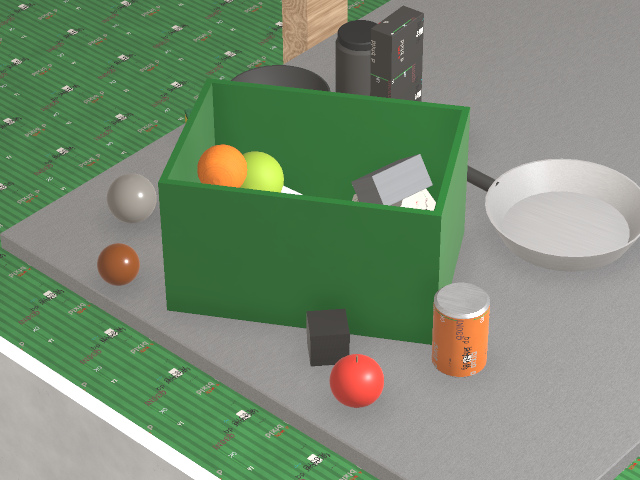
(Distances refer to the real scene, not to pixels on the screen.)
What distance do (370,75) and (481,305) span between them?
23.23 inches

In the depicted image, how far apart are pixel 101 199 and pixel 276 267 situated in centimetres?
41.3

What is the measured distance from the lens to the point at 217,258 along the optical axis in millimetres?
2625

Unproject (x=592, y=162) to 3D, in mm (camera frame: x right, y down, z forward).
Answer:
(419, -119, 2977)

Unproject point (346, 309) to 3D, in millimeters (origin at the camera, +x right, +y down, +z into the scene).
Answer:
(36, 95, 2632)

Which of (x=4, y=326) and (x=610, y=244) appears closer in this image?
(x=610, y=244)

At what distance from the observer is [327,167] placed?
110.51 inches

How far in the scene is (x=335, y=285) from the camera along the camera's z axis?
261.0cm

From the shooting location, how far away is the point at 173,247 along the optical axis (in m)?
2.629

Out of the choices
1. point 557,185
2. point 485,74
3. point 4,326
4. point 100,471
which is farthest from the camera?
point 4,326

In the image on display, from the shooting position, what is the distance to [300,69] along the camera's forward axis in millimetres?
3103

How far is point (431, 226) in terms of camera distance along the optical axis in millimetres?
2517

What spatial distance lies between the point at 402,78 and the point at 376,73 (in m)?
0.044

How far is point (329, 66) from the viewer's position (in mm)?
3199

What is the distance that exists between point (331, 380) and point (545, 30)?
3.300ft

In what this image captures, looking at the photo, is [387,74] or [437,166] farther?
[387,74]

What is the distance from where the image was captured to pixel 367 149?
9.097 feet

